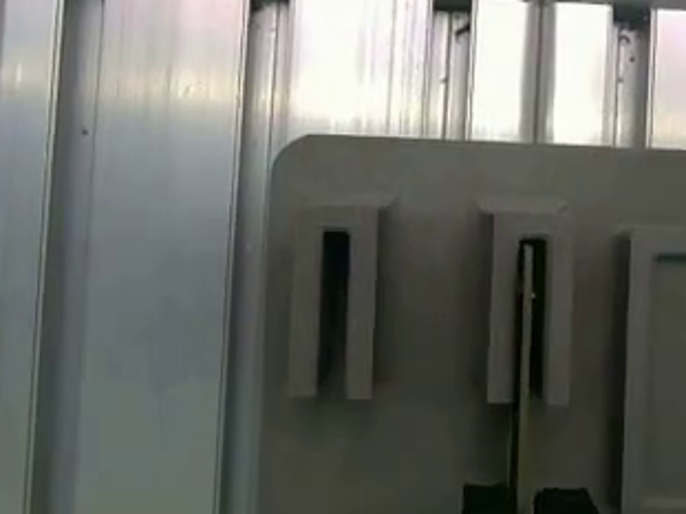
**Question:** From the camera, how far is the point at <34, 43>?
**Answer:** 0.197 meters

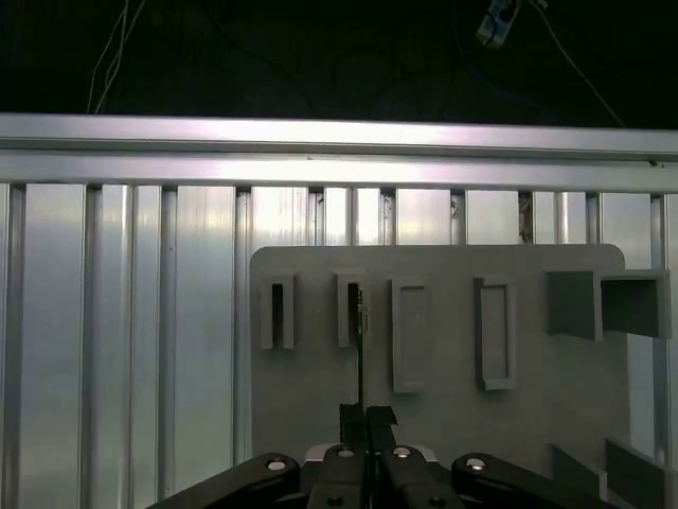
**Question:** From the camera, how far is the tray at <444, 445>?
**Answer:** 0.222 meters

